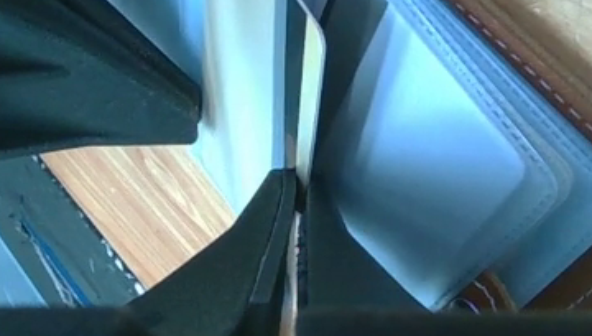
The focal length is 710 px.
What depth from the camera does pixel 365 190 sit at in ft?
0.445

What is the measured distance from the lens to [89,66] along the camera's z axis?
16.3 cm

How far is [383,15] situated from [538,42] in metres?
0.026

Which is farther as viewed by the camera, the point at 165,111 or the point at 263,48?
the point at 165,111

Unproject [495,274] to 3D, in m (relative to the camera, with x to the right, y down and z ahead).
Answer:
(0.035, 0.018, 0.123)

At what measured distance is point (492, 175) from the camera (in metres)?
0.114

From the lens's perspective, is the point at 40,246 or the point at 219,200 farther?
the point at 40,246

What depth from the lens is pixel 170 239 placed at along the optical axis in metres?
0.258

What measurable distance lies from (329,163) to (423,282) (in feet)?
0.095

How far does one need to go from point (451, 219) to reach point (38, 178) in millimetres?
282

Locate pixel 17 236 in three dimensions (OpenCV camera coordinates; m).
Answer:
(-0.160, 0.038, 0.420)

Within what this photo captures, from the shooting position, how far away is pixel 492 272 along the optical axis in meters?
0.123

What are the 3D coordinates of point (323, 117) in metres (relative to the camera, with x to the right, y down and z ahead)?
(0.006, -0.010, 0.139)

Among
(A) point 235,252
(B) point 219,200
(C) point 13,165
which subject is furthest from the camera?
(C) point 13,165

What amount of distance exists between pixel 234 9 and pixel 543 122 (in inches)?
2.89

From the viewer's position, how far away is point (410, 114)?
12.2 centimetres

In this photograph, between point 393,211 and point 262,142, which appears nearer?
point 393,211

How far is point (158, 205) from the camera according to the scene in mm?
254

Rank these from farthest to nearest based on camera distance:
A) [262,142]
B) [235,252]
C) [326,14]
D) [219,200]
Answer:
[219,200] > [262,142] > [326,14] > [235,252]

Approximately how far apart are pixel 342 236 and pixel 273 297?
22 millimetres

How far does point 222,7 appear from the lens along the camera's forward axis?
0.156 metres

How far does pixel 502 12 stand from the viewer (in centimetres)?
11.1

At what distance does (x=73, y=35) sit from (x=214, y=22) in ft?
0.104
